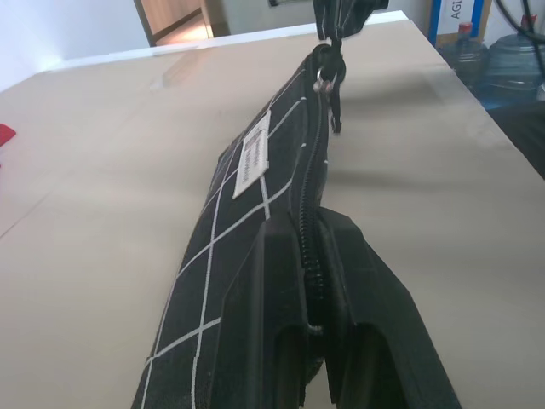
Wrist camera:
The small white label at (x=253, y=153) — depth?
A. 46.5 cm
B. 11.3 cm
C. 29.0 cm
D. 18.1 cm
D
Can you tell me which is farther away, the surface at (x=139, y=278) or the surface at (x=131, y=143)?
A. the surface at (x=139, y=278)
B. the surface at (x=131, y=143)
B
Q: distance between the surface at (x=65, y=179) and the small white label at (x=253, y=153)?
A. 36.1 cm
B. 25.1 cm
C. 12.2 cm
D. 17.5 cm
B
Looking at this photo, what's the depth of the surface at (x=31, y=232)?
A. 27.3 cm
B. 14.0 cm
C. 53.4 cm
A
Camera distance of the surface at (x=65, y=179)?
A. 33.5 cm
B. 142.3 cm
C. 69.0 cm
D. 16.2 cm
A
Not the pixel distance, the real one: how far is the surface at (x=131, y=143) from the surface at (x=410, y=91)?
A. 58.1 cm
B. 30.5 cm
B
